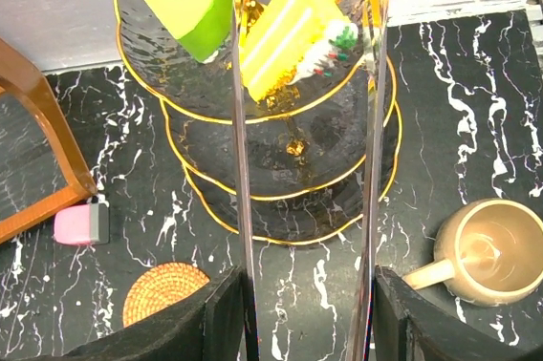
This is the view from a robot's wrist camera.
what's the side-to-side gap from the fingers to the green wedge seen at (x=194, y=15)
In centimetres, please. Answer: About 6.1cm to the left, I think.
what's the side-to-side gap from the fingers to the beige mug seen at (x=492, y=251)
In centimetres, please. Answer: About 18.3cm to the right, I think.
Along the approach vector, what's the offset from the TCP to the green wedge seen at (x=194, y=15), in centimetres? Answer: Still 14.1cm.
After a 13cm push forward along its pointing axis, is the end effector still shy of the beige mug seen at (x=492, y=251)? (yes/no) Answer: yes
